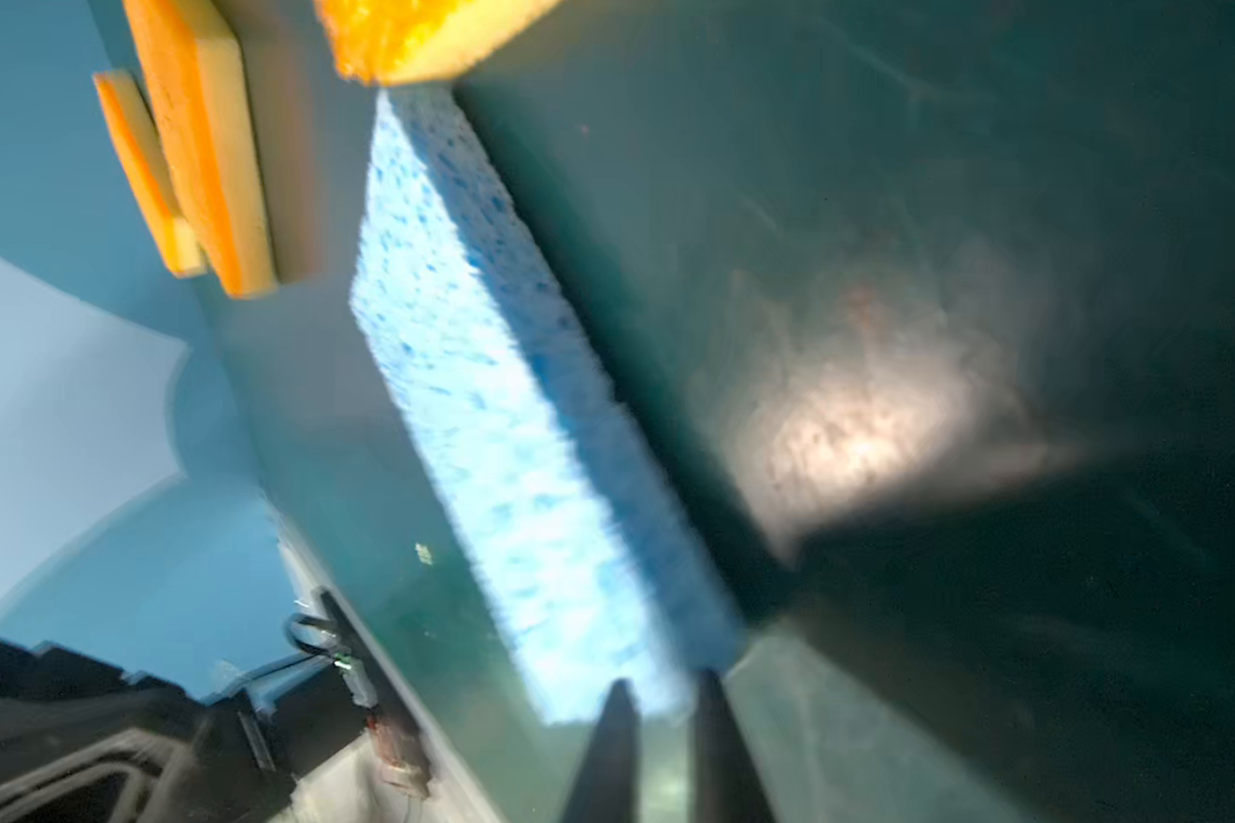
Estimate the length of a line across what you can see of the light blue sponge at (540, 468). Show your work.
Physical size: about 11.5 cm
Edges: (374, 139), (663, 710)
Apparent size = sqrt((663 - 374)^2 + (710 - 139)^2) = 640 px
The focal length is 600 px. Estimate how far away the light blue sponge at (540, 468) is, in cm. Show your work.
Depth = focal length * physical size / apparent size = 600 * 11.5 / 640 = 10.8 cm
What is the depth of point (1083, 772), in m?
0.071
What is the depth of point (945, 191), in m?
0.062
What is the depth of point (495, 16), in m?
0.093
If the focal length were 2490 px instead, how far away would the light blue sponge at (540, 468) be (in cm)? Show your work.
Depth = focal length * physical size / apparent size = 2490 * 11.5 / 640 = 44.7 cm
